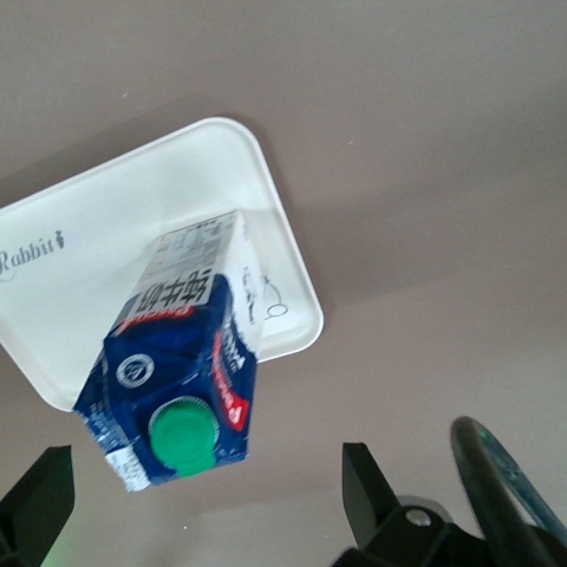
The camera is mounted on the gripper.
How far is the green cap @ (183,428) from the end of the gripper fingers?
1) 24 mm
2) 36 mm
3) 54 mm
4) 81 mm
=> 3
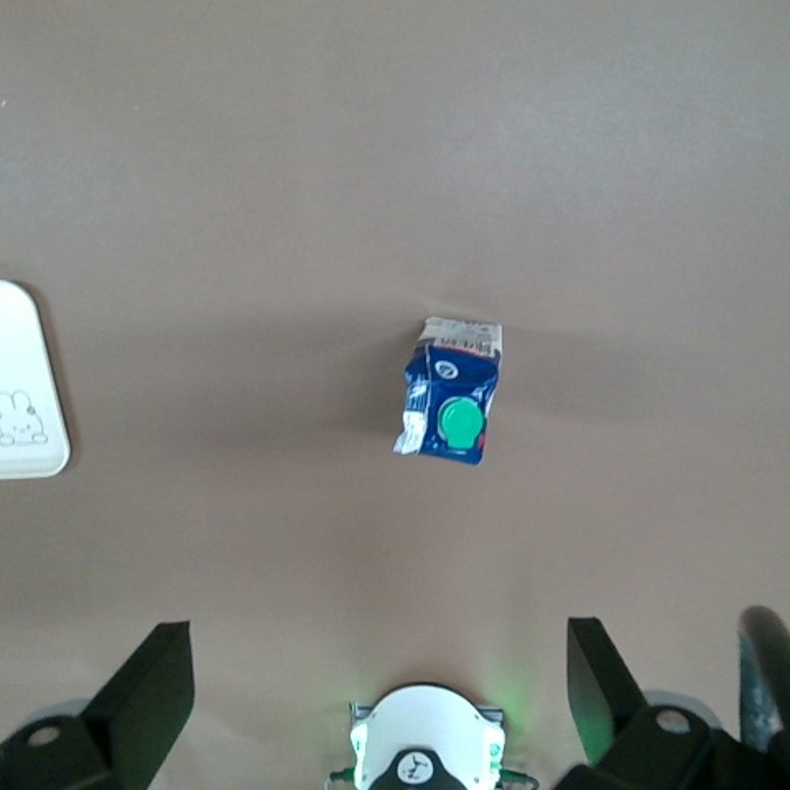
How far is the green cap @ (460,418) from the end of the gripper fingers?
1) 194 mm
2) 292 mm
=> 2
